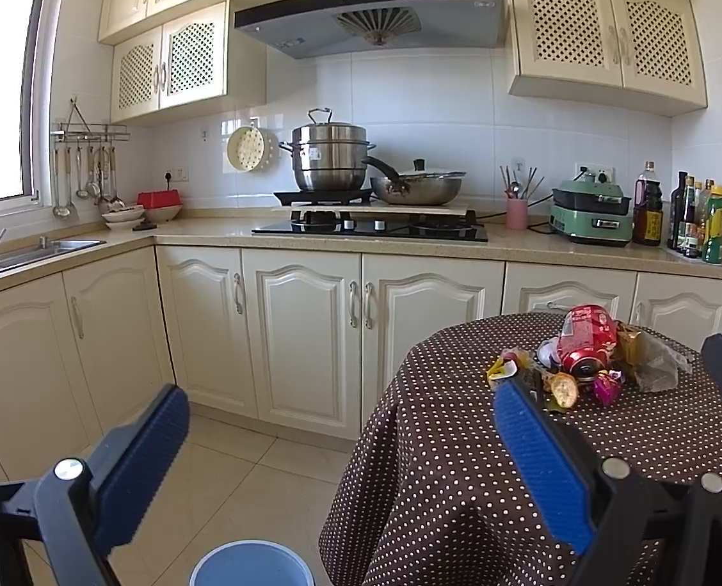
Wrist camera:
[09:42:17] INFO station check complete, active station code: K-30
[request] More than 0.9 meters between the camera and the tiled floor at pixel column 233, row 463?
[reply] Yes
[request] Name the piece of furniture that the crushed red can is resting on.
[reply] The table with the polka-dot cloth
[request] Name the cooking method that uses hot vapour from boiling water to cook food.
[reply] Steaming
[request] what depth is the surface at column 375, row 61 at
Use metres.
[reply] 1.5 meters
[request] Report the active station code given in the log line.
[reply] K-30
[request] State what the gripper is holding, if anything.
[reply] The gripper's blue jaws are open and holding nothing.
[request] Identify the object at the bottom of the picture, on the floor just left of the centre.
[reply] A light blue bucket
